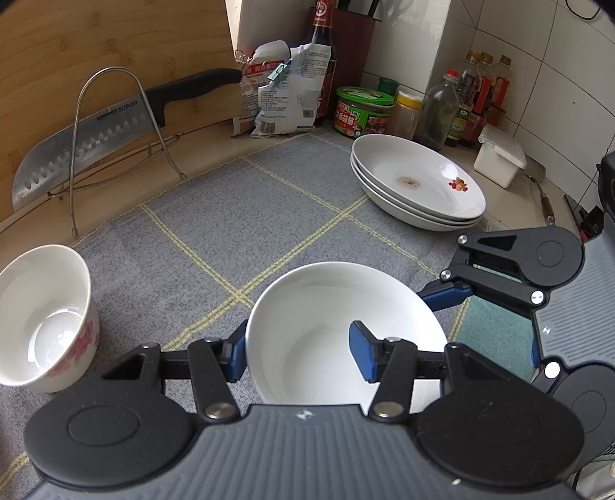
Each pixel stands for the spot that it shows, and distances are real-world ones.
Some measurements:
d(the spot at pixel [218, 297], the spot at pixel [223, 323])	2 centimeters
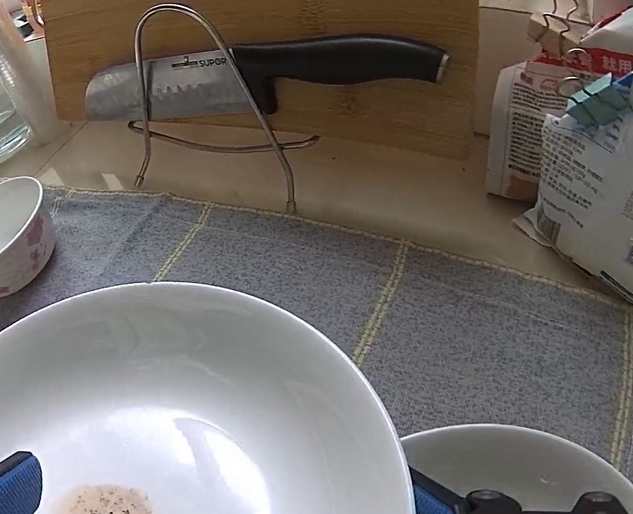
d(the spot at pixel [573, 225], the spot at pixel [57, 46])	41 centimeters
